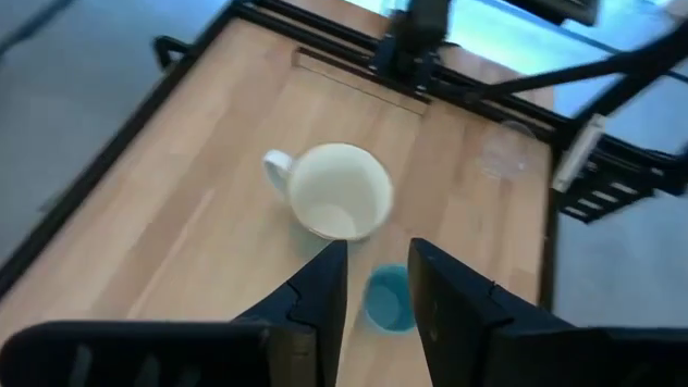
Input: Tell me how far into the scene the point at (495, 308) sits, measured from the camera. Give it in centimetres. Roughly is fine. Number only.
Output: 6
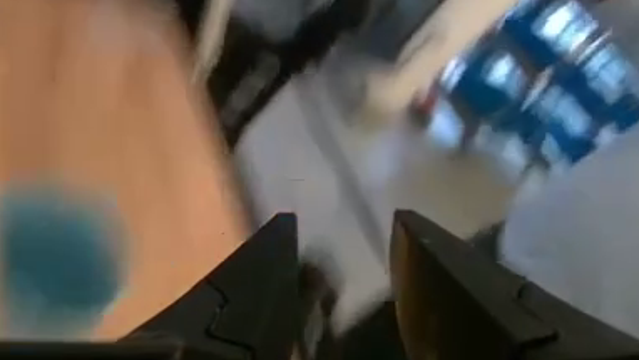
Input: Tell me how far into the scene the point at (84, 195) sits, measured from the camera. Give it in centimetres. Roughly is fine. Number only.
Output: 44
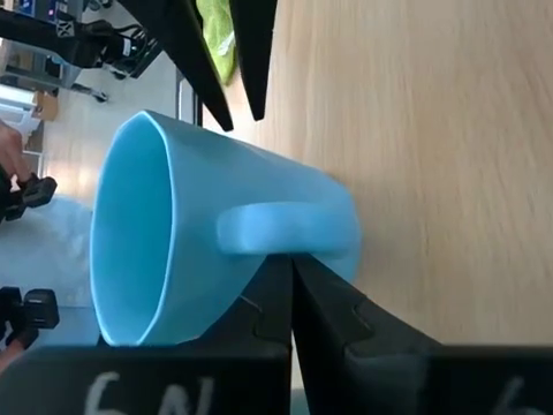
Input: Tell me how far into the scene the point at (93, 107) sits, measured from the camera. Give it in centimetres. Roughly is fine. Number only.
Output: 364
